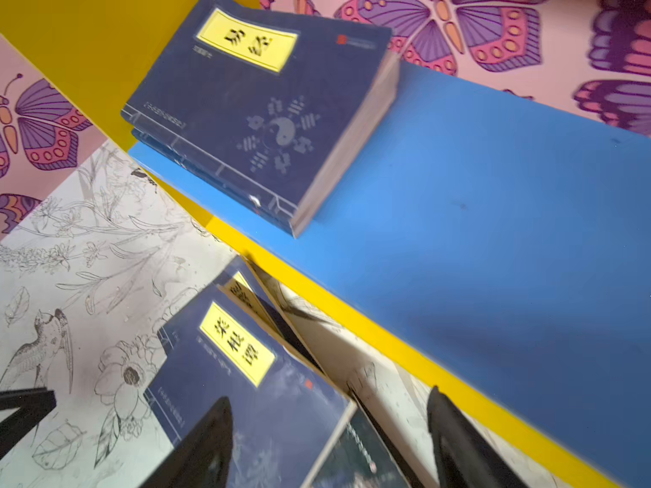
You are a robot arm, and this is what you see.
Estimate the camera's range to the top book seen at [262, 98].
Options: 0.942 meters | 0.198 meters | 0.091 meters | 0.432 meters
0.198 meters
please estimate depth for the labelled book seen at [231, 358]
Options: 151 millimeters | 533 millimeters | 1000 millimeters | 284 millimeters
284 millimeters
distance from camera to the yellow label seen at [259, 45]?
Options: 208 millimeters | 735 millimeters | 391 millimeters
208 millimeters
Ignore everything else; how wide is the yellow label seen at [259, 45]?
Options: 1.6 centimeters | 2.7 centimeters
2.7 centimeters
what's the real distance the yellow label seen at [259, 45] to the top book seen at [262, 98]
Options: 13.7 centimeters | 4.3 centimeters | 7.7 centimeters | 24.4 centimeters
4.3 centimeters
